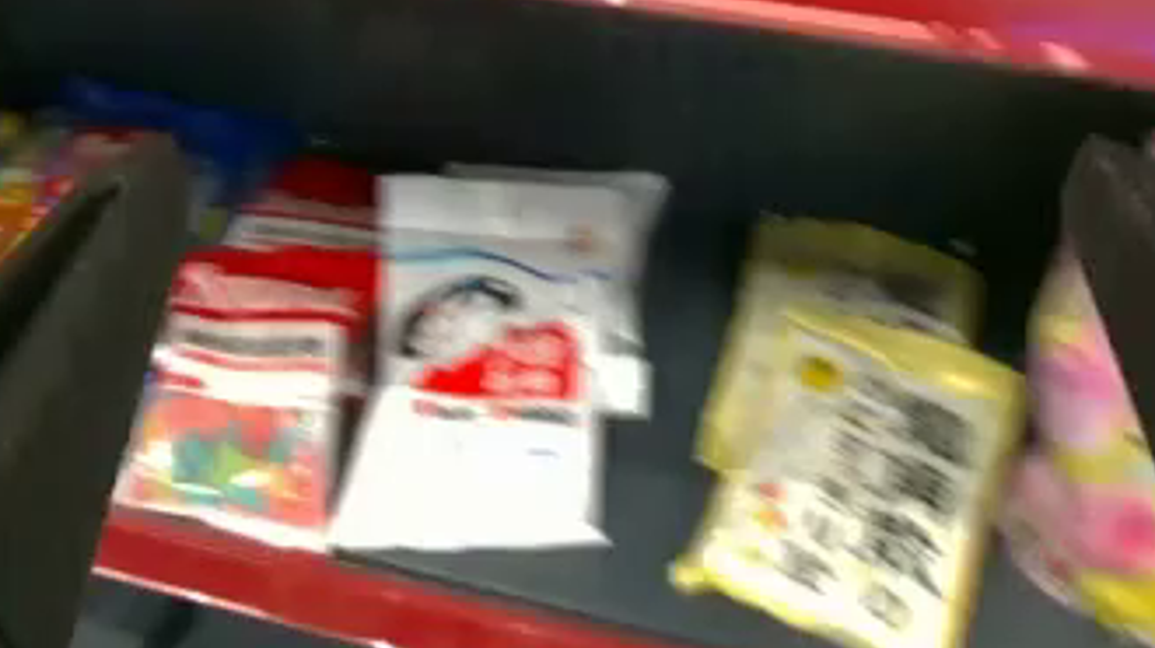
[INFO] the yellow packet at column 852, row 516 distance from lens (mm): 575
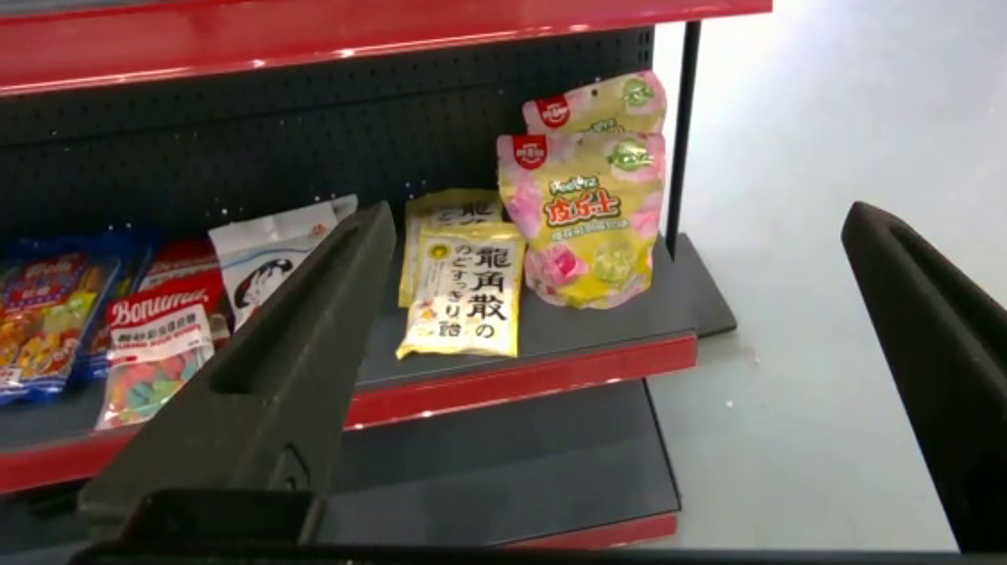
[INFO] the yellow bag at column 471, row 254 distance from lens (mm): 719
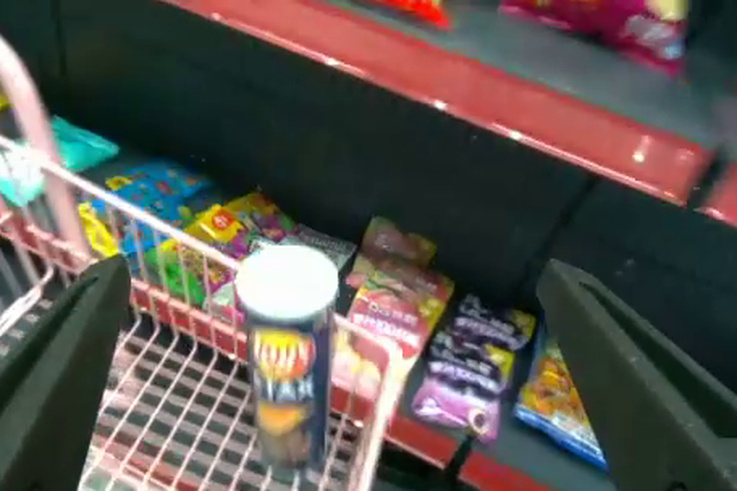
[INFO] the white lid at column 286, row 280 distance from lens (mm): 357
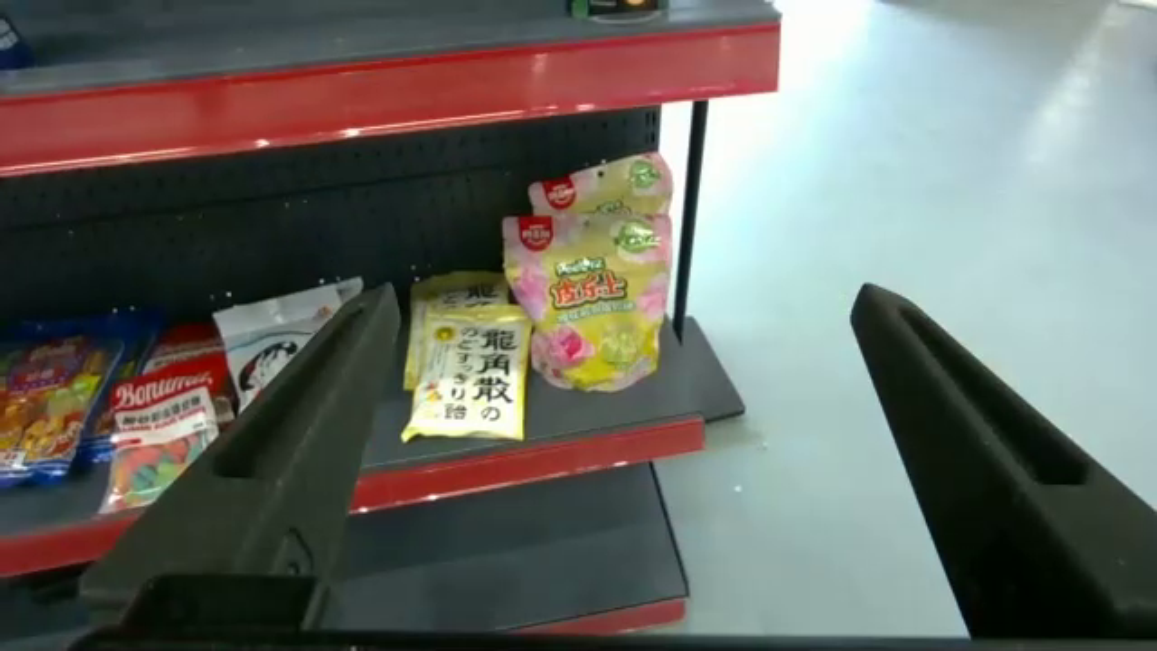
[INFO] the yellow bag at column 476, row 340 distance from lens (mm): 720
